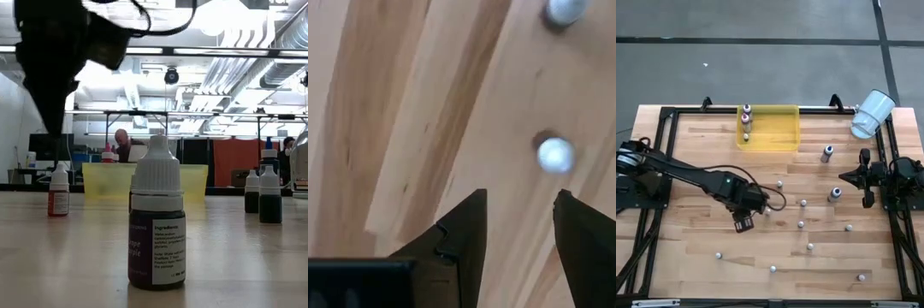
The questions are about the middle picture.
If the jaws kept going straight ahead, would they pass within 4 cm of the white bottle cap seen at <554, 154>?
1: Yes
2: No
1
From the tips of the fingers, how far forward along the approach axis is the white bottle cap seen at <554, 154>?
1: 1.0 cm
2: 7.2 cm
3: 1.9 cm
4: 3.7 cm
4
